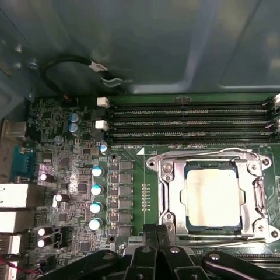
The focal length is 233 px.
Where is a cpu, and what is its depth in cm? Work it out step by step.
Pixel: (213, 196)
Opposite edges: (210, 168), (210, 226)
Apparent size = 226 - 168 = 58 px
Physical size ≈ 4.4 cm
Depth = focal length * physical size / apparent size = 233 * 4.4 / 58 = 17.7 cm
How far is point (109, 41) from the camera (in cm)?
14.7
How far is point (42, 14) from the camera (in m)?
0.124
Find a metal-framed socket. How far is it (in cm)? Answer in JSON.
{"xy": [166, 175], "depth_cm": 18.7}
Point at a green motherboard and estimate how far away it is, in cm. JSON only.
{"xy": [132, 193], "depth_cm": 18.7}
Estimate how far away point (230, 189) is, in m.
0.179
